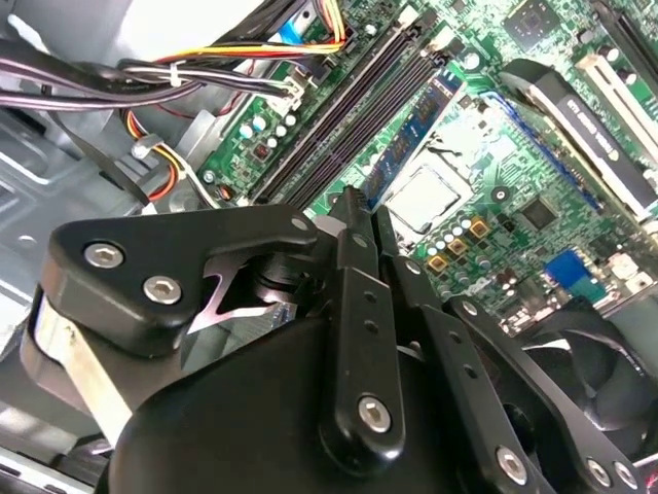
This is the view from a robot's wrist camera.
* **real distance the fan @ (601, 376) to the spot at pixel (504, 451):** 18.3 cm
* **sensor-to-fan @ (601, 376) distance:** 21.0 cm
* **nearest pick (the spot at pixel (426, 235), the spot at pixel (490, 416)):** The spot at pixel (490, 416)
